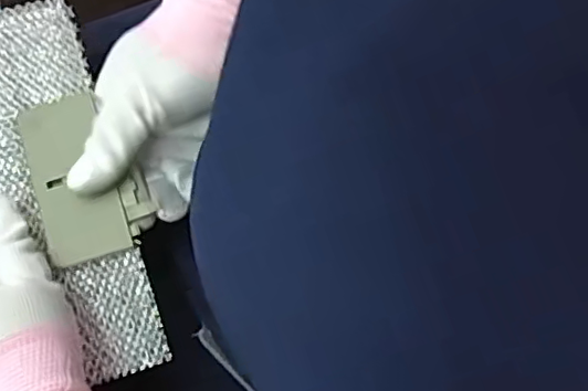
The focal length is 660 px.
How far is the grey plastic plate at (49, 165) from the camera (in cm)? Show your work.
Endpoints: (62, 97), (110, 256)
Real size ≈ 8.5 cm
Apparent size = √((110 - 62)² + (256 - 97)²) = 166 px
Distance = focal length × real size / apparent size = 660 × 8.5 / 166 = 33.8 cm
